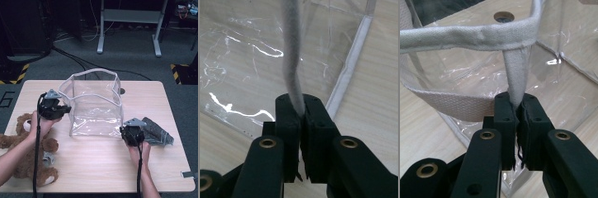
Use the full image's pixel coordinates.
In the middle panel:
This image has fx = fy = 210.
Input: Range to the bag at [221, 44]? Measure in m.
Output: Approximately 0.208 m.
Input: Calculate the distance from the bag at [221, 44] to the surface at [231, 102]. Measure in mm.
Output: I get 76 mm.
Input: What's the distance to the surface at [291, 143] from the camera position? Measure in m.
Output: About 0.080 m from the camera.
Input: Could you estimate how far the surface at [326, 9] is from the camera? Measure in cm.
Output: 25.8 cm from the camera.
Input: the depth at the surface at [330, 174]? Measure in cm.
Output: Somewhere near 8.0 cm.
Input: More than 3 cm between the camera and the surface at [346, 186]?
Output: Yes
